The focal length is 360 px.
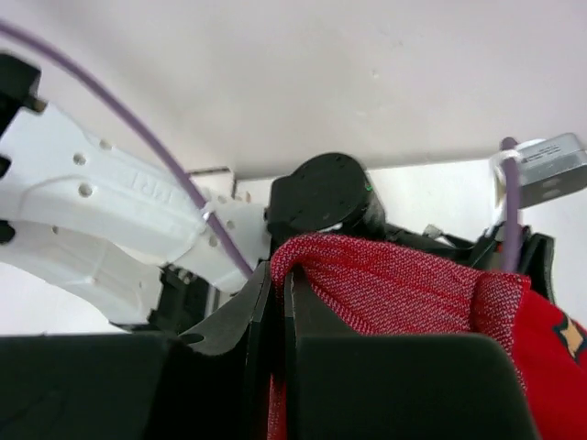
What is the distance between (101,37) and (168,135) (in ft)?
0.594

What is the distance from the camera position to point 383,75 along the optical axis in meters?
0.491

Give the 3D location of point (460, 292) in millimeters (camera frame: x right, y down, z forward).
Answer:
(64, 27, 140)

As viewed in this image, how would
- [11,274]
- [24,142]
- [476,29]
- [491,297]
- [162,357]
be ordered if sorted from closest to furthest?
[162,357], [491,297], [24,142], [476,29], [11,274]

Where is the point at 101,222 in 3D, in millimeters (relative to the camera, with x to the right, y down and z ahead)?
(-122, 0, 227)

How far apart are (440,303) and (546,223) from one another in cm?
49.2

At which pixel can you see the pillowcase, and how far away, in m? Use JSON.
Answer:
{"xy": [394, 275], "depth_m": 0.136}

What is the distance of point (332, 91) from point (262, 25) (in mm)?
133

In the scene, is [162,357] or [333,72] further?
[333,72]

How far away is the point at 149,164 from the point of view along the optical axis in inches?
9.36

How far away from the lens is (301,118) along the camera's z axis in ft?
1.854

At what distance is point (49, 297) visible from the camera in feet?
2.041

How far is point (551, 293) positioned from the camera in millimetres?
201

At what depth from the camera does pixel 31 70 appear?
0.204 m

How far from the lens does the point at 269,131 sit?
23.33 inches

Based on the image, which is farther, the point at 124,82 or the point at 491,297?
the point at 124,82

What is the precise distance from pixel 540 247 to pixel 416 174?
42.1cm

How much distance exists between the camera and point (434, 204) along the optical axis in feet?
1.880
